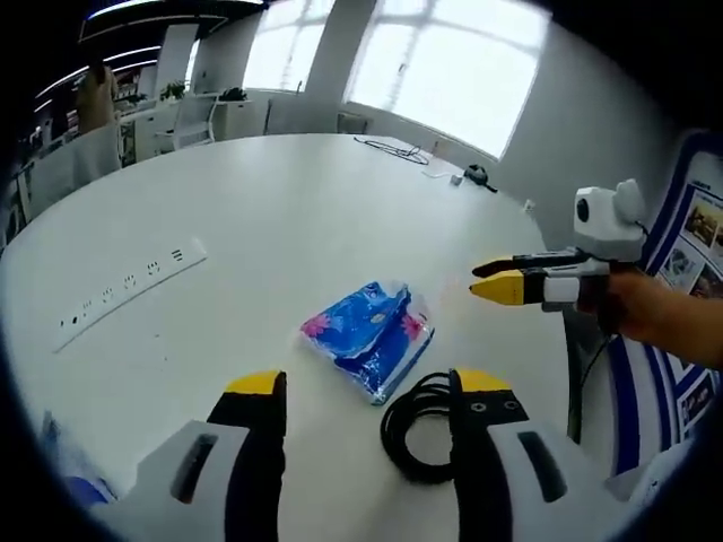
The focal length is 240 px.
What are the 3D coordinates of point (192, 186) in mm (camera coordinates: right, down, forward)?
(-382, -179, 391)

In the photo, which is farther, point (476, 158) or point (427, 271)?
point (476, 158)

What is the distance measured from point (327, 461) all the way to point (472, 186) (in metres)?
1.242

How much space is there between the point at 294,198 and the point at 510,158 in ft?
6.261

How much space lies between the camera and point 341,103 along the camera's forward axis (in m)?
2.159

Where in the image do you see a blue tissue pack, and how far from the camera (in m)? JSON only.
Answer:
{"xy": [367, 337], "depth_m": 0.231}

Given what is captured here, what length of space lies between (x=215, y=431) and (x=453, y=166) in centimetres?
166.0

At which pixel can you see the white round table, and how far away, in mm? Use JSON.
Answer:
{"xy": [260, 215], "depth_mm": 379}

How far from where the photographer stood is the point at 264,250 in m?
0.319

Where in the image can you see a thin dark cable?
(395, 147)

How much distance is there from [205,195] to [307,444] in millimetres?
458

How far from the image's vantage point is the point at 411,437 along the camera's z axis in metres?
0.182

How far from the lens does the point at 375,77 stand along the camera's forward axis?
1.882 metres

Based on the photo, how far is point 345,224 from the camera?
42.9 cm

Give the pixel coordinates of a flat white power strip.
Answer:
[124, 282]

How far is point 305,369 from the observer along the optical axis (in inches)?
8.29

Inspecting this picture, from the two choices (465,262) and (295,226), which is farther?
(465,262)

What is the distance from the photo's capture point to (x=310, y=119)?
240.6cm

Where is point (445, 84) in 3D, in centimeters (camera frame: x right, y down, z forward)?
(70.2, -167.8, 159.5)

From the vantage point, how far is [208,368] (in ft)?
0.569

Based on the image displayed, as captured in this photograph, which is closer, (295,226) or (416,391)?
(416,391)
